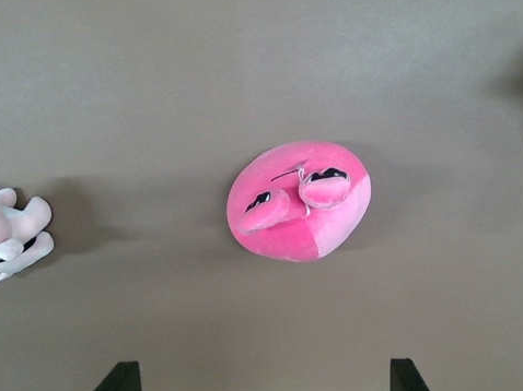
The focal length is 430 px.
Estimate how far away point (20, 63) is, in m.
0.595
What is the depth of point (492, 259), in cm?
63.3
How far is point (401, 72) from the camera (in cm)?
57.5
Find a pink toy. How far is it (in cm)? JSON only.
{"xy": [298, 201], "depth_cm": 46.0}
